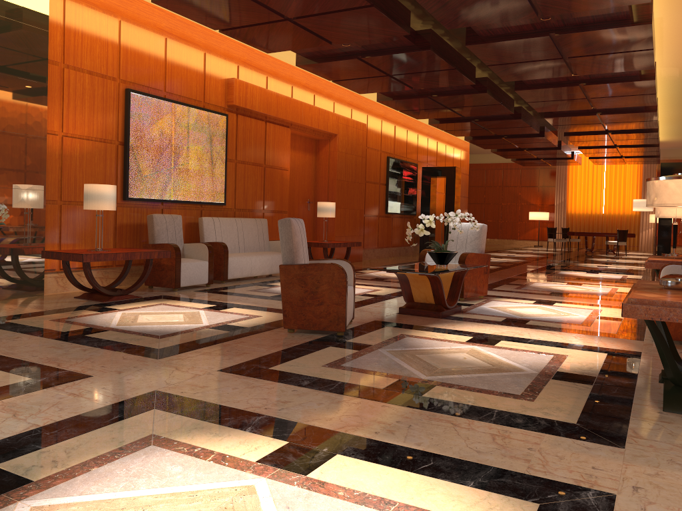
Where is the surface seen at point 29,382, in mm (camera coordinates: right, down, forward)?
(-1743, 846, 3304)

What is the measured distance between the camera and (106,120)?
24.4 ft

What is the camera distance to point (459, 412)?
301cm

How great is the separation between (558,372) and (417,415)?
4.63 ft

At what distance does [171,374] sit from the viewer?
11.7 ft

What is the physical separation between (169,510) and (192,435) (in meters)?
0.67

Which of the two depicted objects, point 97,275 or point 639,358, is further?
point 97,275

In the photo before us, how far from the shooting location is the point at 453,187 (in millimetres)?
16165

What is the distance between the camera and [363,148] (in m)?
13.4

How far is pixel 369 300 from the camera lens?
23.2 feet

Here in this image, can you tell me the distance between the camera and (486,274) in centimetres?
754

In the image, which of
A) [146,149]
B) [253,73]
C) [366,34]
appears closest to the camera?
[366,34]

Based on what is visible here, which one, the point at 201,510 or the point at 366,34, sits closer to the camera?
the point at 201,510

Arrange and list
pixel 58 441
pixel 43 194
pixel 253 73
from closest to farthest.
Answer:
pixel 58 441
pixel 43 194
pixel 253 73

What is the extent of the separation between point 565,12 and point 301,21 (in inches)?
116

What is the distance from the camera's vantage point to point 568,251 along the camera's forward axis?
21713mm

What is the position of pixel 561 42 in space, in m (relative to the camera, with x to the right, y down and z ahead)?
(2.79, -2.40, 7.48)

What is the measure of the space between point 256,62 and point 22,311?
6.03 meters

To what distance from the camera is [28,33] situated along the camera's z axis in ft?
21.1

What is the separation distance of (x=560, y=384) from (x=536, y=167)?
24.2m

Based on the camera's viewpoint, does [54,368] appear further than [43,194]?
No

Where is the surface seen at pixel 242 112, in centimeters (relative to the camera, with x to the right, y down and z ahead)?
(-165, -198, 982)

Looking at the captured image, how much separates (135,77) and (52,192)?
6.46 ft
